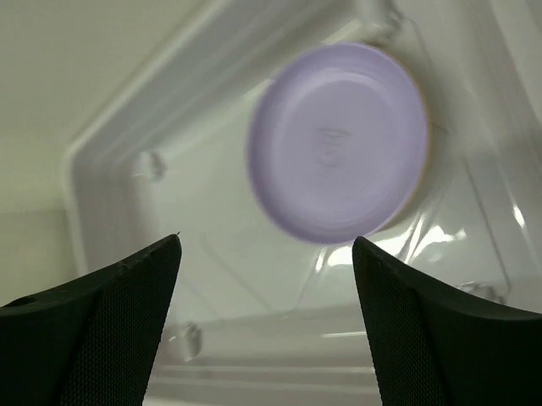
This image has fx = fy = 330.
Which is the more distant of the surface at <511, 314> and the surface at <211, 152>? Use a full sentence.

Between the surface at <511, 314> and the surface at <211, 152>, the greater distance from the camera belongs to the surface at <211, 152>.

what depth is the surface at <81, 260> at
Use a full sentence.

The z-distance from the camera to the surface at <81, 260> is 51.0 cm.

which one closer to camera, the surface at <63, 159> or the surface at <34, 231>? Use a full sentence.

Comparing the surface at <63, 159> with the surface at <34, 231>, the nearer to the camera is the surface at <63, 159>.

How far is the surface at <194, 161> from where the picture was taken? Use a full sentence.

Relative to the camera, the surface at <194, 161> sits at a depth of 50.8 cm.

